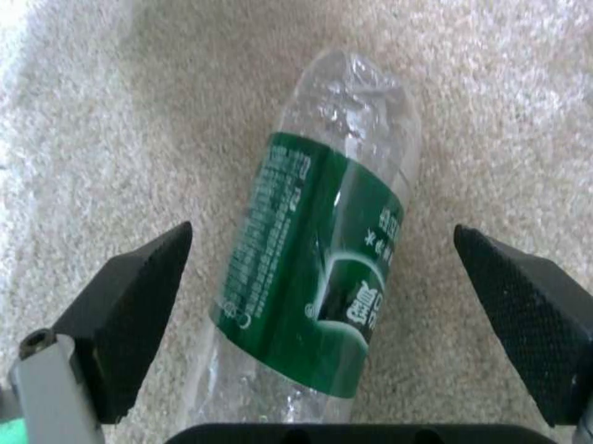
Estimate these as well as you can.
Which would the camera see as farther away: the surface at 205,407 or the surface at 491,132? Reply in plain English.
The more distant is the surface at 491,132.

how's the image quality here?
it's a bit soft and blurry, with a bright washed-out patch in the top left.

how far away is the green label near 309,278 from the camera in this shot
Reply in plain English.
92 millimetres, roughly.

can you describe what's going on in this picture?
a clear plastic bottle with a green label is lying on a speckled floor. the dark jaws of a gripper are on either side of it, seen from above.

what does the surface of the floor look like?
speckled beige and grey

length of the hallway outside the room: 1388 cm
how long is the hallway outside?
the hallway outside is 1388 cm long.

